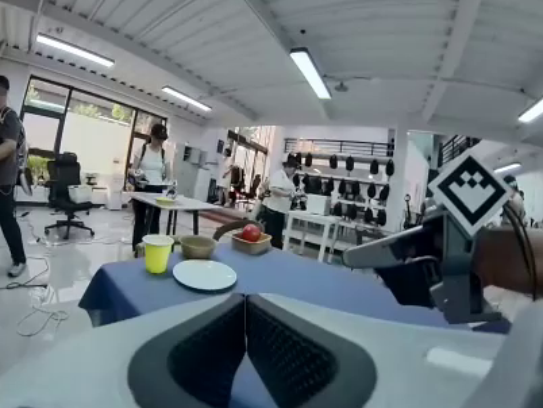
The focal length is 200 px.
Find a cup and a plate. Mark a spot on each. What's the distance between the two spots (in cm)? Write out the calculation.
Cup: pixel (157, 246), depth ~ 42.8 cm
Plate: pixel (205, 276), depth ~ 46.2 cm
Offset across the image ~ 12.9 cm
Depth offset = 46.2 - 42.8 = 3.4 cm
Distance = sqrt(offset across the image**2 + depth offset**2) = sqrt(12.9**2 + 3.4**2) = 13.3 cm
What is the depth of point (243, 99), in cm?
426.3
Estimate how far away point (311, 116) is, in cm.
437.6
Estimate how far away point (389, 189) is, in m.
3.193
